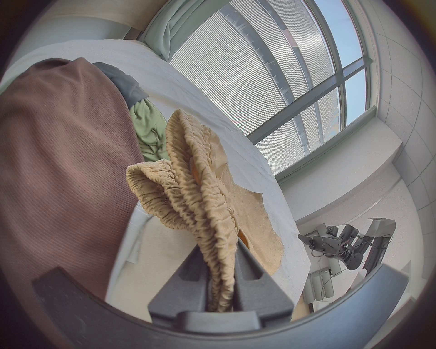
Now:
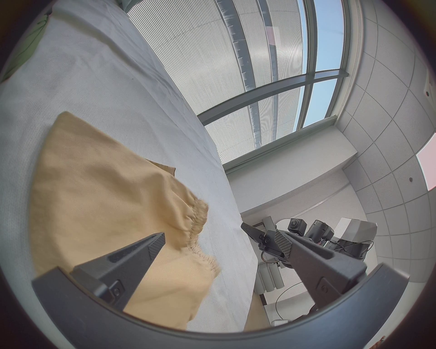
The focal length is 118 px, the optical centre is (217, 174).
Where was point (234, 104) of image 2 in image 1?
[278, 120]
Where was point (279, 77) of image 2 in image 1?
[312, 84]
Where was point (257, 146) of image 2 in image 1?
[306, 152]
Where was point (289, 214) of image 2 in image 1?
[345, 219]
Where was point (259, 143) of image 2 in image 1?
[307, 149]
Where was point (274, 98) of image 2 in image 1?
[313, 105]
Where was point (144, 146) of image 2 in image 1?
[242, 184]
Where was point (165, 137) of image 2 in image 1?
[245, 173]
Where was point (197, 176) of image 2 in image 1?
[265, 194]
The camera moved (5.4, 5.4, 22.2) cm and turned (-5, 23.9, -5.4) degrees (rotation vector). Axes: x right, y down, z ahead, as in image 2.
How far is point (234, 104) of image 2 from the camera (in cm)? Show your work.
Same point in image 1: (278, 120)
Lens distortion: too large to triangulate
Depth by eye ≈ 119.3 cm
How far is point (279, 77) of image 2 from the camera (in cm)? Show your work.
Same point in image 1: (312, 84)
Lens distortion: too large to triangulate
Depth by eye ≈ 107.7 cm
